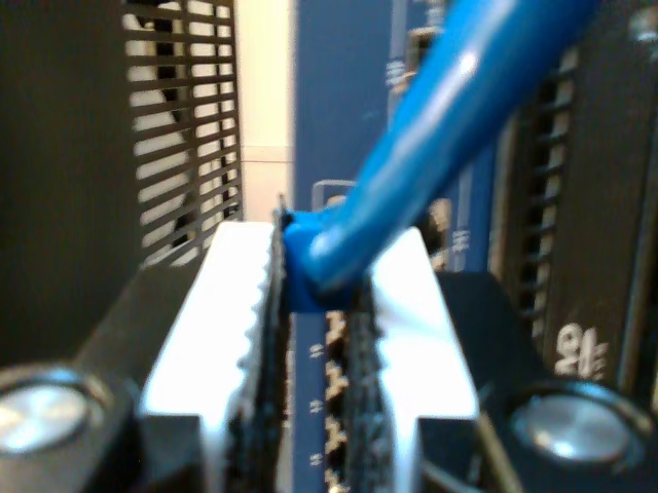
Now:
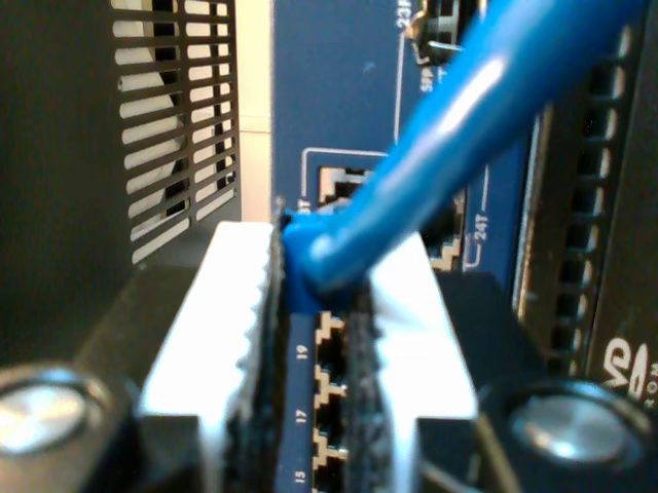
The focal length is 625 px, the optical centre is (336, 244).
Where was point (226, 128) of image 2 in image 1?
[230, 160]
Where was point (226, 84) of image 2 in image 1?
[230, 119]
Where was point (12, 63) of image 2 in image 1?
[40, 109]
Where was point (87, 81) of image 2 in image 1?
[106, 123]
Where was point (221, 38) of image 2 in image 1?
[225, 77]
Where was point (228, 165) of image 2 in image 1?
[232, 195]
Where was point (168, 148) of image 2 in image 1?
[178, 181]
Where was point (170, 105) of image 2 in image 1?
[179, 141]
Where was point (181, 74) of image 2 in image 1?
[188, 112]
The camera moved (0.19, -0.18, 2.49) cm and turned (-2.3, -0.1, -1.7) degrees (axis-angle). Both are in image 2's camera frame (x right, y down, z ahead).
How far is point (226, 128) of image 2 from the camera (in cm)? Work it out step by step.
Match in image 1: (230, 160)
Lens distortion: small
Corrected for the turn = (230, 160) rotated by (2.3, 0.1, 1.7) degrees = (233, 131)
Shift in x = 233 − 226 = 7 px, too small to triangulate
Depth by eye ≈ 49.4 cm
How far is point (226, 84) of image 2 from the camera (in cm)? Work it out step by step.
Match in image 1: (230, 119)
Lens distortion: small
Corrected for the turn = (230, 119) rotated by (2.3, 0.1, 1.7) degrees = (234, 90)
Shift in x = 234 − 226 = 8 px, too small to triangulate
Depth by eye ≈ 51.5 cm
